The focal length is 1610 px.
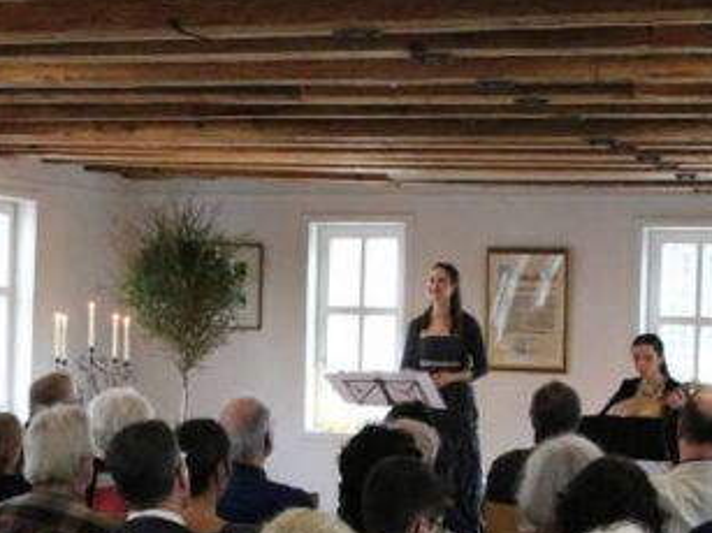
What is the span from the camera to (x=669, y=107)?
272 inches

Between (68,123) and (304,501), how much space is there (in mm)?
3413

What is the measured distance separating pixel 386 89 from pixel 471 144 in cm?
190

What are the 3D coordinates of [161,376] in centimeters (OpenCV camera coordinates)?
(-153, 87, 1259)

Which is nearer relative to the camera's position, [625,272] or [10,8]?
[10,8]

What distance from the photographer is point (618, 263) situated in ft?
38.0

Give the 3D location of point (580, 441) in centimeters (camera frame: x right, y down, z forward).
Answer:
(70, 55, 506)

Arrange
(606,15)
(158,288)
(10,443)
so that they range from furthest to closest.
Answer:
(158,288)
(10,443)
(606,15)

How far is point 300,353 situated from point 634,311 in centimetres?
253

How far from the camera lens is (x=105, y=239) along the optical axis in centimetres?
1213

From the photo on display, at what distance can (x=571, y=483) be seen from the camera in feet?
14.7

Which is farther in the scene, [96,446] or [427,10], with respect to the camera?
[96,446]

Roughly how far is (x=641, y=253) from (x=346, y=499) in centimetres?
682

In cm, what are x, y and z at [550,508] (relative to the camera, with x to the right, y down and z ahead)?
(59, 74, 491)

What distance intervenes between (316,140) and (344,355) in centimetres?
413

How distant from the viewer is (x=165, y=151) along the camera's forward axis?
9760 millimetres

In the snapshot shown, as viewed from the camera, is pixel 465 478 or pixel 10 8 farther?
pixel 465 478

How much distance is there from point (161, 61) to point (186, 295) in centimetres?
538

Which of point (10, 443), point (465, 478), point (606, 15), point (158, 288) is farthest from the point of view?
point (158, 288)

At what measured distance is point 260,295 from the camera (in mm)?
12357

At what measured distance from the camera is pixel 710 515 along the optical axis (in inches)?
206

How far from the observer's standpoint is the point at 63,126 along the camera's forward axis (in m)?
8.56

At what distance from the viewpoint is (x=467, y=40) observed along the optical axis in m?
5.44
